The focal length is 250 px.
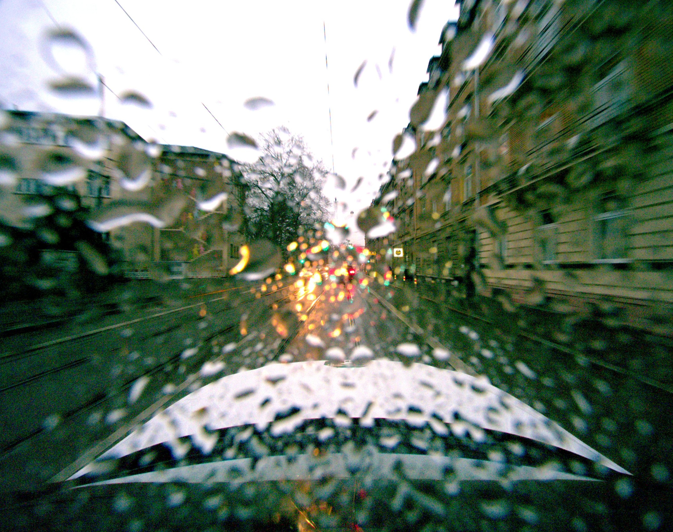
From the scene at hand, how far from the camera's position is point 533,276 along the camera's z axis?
30.3 feet

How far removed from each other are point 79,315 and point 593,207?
15.5 m

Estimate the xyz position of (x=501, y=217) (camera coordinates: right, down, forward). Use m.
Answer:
(7.02, -2.03, 11.03)

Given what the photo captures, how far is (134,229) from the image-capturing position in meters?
24.6

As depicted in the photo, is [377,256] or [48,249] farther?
[377,256]

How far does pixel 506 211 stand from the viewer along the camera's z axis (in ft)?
35.0

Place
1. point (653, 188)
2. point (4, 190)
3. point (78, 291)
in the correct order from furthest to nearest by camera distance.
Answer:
1. point (4, 190)
2. point (78, 291)
3. point (653, 188)

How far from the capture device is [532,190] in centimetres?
882

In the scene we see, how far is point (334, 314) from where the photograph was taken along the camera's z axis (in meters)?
8.06

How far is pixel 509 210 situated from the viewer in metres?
10.5

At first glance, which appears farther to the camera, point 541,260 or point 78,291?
point 78,291

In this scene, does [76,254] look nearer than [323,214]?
Yes

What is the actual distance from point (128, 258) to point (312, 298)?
21031 millimetres

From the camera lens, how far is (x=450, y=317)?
761cm

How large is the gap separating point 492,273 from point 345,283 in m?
13.3

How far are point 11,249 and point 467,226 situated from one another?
24947mm

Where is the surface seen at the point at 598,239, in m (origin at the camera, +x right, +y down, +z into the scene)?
(7.24, -0.70, 7.10)

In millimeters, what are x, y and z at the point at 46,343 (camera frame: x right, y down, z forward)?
(-6000, 1576, 5124)

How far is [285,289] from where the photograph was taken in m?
16.4

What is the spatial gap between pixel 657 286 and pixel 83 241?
2177 centimetres

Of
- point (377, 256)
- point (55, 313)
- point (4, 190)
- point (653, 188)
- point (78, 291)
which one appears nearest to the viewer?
point (653, 188)

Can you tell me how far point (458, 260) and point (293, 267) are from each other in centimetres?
3020

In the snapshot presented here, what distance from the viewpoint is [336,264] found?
76.2ft
